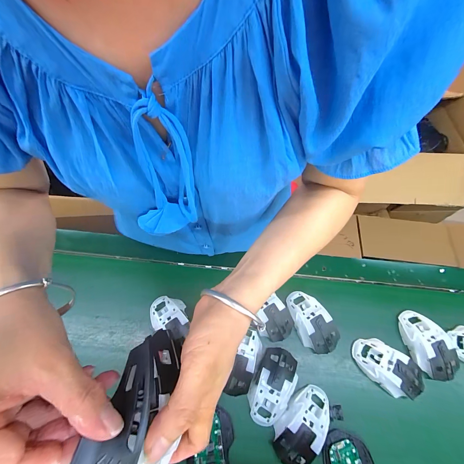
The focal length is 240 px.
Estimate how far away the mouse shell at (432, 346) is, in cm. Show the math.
Edges: (407, 310), (449, 380)
Real size ≈ 14.7 cm
Size in the image = √((449 - 407)² + (380 - 310)²) = 82 px
Depth = focal length · real size / size in the image = 240 · 14.7 / 82 = 43.0 cm
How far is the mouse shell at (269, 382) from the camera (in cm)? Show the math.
Edges: (287, 351), (257, 424)
Real size ≈ 13.2 cm
Size in the image = √((287 - 257)² + (424 - 351)²) = 79 px
Depth = focal length · real size / size in the image = 240 · 13.2 / 79 = 40.1 cm
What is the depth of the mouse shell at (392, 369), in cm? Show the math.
Edges: (354, 341), (421, 393)
Real size ≈ 14.6 cm
Size in the image = √((421 - 354)² + (393 - 341)²) = 85 px
Depth = focal length · real size / size in the image = 240 · 14.6 / 85 = 41.2 cm
